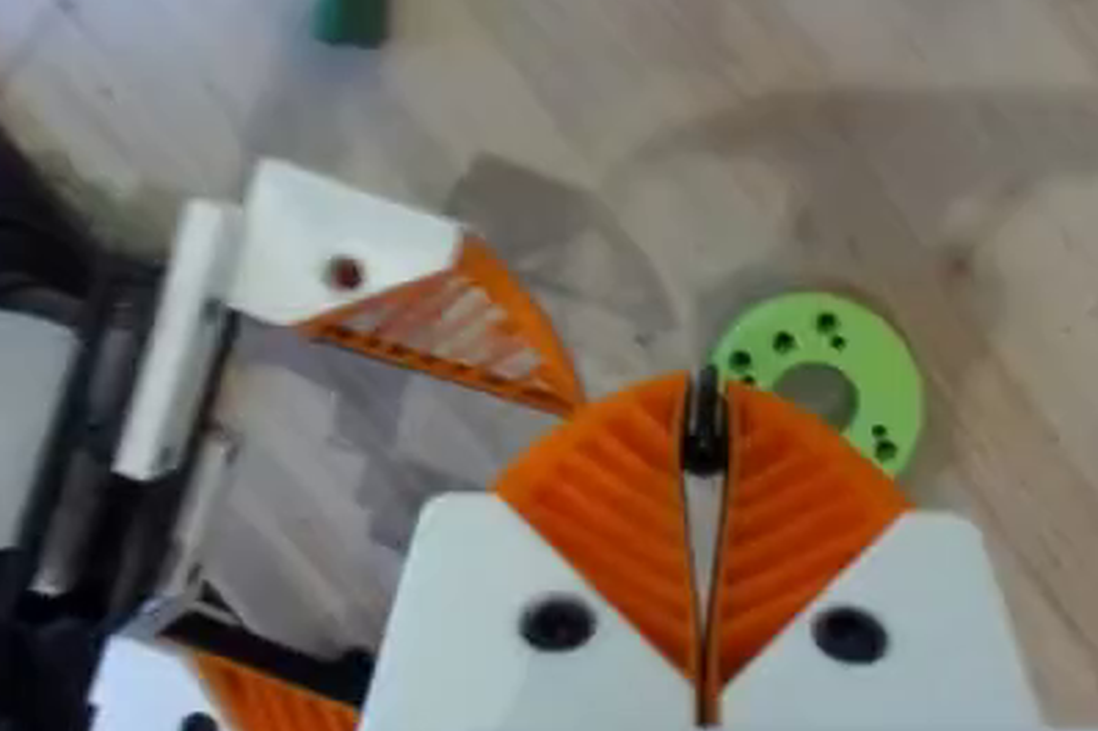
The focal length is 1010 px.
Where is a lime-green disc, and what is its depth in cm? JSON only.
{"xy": [806, 335], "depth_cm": 40.0}
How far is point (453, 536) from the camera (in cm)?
12.9
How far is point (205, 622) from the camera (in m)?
0.283
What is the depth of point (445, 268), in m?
0.252
